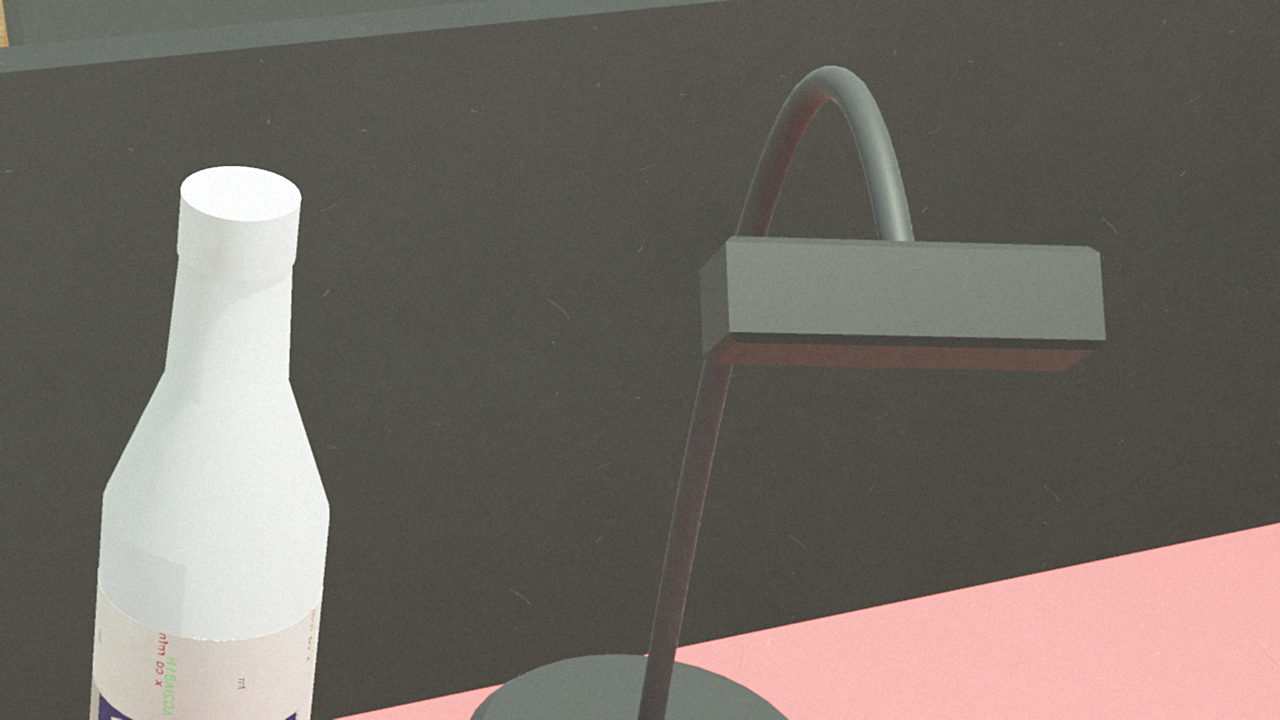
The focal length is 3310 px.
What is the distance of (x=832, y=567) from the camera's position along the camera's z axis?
57.37 inches

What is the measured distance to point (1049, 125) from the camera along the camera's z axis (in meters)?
1.391

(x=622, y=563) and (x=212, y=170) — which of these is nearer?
(x=212, y=170)

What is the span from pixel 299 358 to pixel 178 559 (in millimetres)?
405

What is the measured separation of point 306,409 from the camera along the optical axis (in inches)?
50.03

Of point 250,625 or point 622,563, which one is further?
point 622,563

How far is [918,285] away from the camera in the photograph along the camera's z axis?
759mm

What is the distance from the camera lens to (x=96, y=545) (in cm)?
125.3

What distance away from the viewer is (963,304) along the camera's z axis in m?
0.761

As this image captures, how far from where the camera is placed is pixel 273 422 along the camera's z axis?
85.6 centimetres

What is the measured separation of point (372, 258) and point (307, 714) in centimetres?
37.0

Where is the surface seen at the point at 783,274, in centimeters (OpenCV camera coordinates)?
(3.3, -1.9, 75.2)

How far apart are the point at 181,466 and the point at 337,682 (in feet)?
1.657

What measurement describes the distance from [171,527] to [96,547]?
40.8 cm

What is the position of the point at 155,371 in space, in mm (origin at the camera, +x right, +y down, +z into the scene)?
(-180, 4, 1227)

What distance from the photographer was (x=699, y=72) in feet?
4.216

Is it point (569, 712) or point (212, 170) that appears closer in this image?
point (212, 170)

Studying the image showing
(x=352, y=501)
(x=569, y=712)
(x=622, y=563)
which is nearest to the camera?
(x=569, y=712)

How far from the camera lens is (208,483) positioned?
852 mm

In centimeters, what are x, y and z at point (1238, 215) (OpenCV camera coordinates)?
(26.7, -6.4, 147.6)

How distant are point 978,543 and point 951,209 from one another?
7.24 inches

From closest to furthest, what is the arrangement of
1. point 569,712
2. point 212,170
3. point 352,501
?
point 212,170, point 569,712, point 352,501

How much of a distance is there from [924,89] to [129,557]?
568 mm
